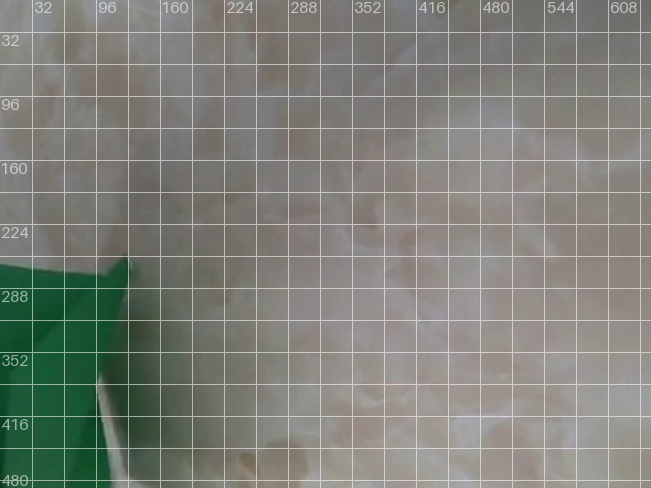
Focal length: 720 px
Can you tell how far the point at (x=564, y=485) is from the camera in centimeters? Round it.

20cm

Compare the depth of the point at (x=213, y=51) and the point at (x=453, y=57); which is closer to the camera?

the point at (x=453, y=57)

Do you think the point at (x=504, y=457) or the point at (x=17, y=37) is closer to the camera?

the point at (x=504, y=457)

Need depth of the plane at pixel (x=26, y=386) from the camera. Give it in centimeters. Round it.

26cm

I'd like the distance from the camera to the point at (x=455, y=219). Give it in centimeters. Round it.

23cm

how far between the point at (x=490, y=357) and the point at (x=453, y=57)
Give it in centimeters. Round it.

10cm

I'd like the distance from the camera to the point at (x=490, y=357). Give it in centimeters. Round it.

22cm

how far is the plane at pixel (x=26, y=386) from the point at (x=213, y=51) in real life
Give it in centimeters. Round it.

16cm

